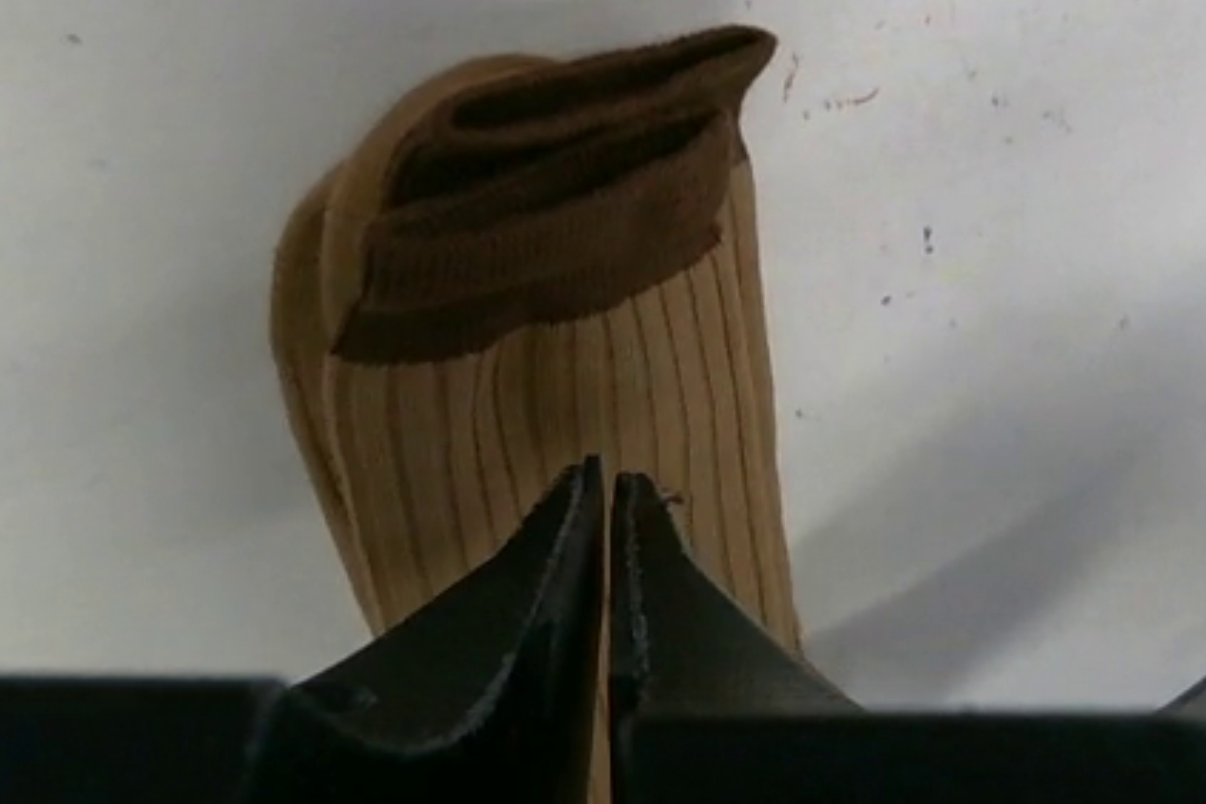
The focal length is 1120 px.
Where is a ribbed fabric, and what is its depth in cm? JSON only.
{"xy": [614, 346], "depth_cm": 18.4}
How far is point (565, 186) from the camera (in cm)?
16.2
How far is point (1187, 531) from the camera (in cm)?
32.3
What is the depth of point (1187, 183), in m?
0.28
